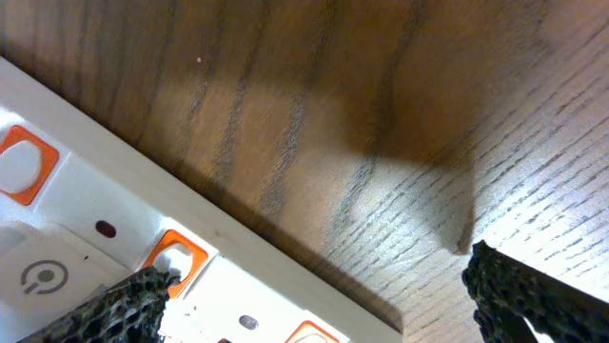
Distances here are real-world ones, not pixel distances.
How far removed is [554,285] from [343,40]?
2.97 inches

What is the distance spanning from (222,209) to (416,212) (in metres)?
0.07

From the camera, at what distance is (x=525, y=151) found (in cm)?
8.1

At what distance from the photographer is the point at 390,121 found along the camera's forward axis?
0.09 metres

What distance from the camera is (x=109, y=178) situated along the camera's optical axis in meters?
0.09

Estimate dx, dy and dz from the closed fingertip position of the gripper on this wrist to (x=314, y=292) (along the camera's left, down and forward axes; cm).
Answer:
(-0.5, 0.8, 1.3)

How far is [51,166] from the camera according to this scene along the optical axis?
0.300 feet

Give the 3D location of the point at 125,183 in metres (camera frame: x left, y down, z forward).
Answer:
(0.054, 0.004, 0.094)

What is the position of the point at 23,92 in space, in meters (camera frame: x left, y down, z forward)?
(0.086, -0.024, 0.094)

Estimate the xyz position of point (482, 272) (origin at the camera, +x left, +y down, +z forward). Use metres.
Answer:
(-0.050, 0.029, 0.085)

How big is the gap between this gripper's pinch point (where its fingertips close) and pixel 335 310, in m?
0.02

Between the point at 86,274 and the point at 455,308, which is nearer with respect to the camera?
the point at 86,274

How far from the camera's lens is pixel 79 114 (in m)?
0.10

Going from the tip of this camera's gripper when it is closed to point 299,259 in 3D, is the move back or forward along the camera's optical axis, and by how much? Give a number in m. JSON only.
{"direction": "forward", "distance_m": 0.020}

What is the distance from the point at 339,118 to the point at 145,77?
0.06m

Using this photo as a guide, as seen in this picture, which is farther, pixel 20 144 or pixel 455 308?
pixel 455 308

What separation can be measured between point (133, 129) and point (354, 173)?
0.247ft

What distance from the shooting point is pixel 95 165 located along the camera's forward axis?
0.304 feet

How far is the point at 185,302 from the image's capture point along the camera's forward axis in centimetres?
10.1

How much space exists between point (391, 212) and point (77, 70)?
0.11 m

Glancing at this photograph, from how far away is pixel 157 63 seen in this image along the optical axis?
0.09 m

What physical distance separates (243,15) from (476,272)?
9.7 centimetres

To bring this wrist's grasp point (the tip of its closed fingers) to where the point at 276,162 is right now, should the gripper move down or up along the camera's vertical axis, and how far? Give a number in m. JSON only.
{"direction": "up", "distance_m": 0.037}

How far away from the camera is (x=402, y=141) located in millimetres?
87
